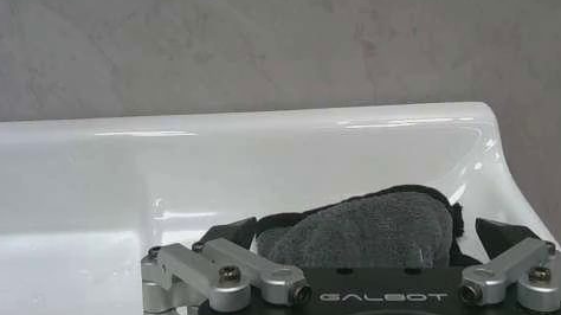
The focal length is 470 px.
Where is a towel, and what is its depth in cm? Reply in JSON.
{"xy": [368, 227], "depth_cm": 22.2}
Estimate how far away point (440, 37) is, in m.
0.294
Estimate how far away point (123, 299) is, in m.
0.253
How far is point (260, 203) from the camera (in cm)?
27.6
